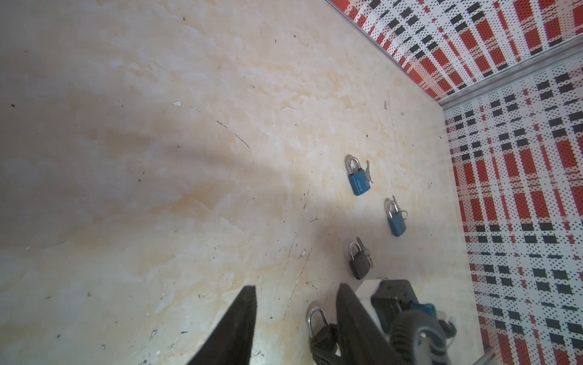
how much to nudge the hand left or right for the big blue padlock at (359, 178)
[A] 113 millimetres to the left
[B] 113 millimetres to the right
B
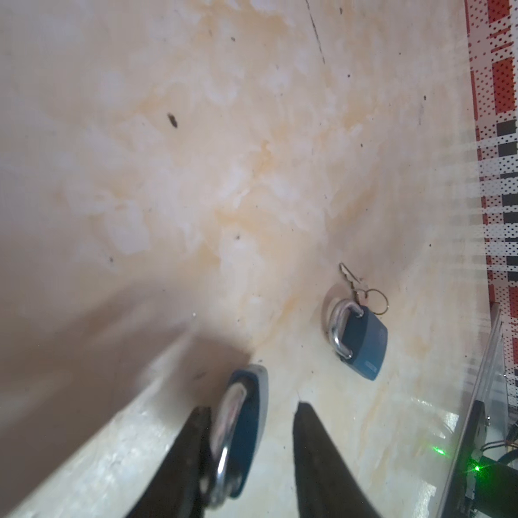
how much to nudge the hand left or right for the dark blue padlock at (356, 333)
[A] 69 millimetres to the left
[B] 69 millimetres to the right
B
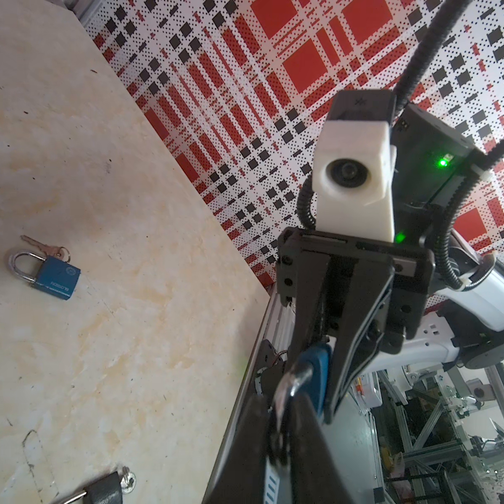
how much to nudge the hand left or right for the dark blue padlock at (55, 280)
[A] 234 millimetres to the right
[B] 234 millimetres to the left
B
